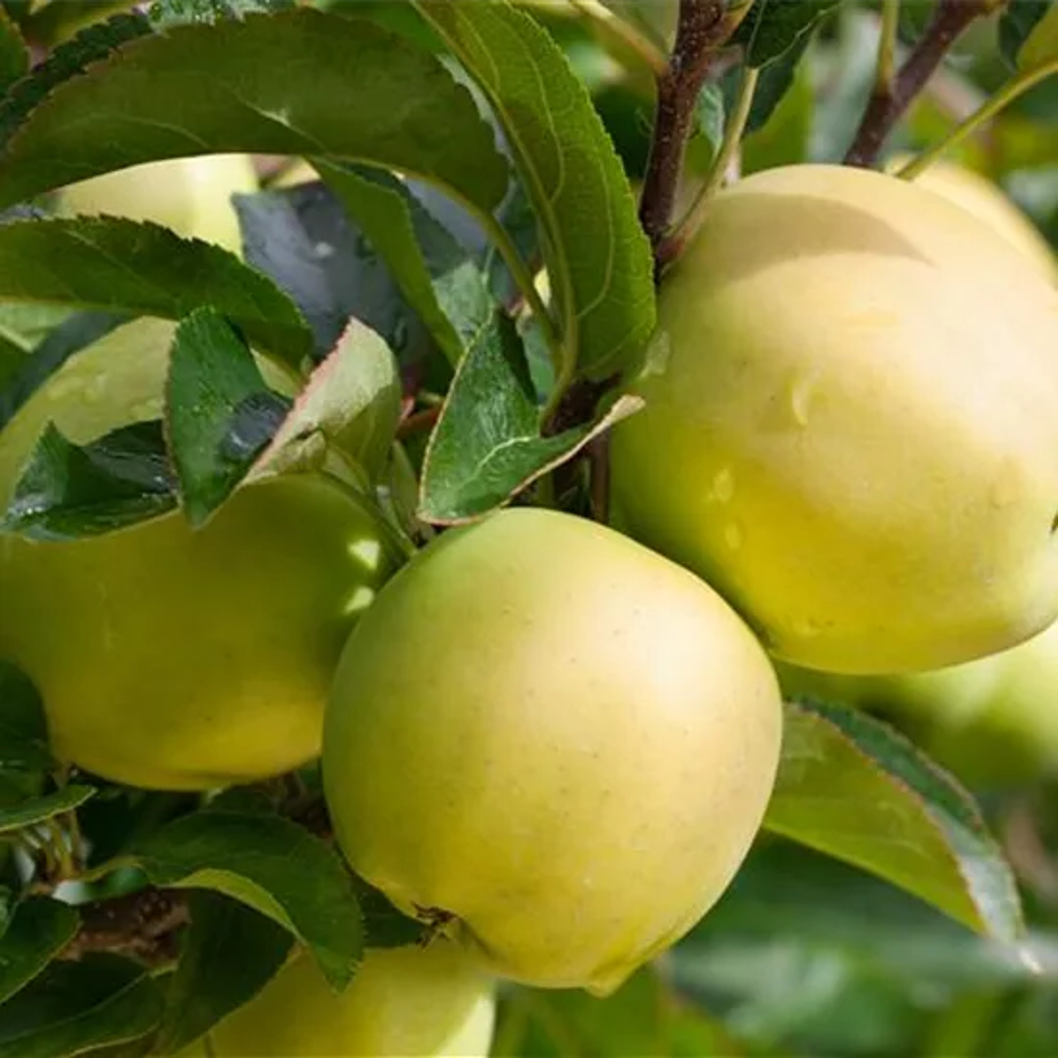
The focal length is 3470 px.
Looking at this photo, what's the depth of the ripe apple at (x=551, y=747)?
50.7 centimeters
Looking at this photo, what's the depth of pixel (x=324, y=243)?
63.5 centimeters
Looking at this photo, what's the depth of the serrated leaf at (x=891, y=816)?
60.5 centimeters
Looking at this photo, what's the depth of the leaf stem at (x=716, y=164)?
55.1 centimeters
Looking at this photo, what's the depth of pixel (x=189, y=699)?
55.5 centimeters
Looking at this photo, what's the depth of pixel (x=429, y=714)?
51.1 centimeters
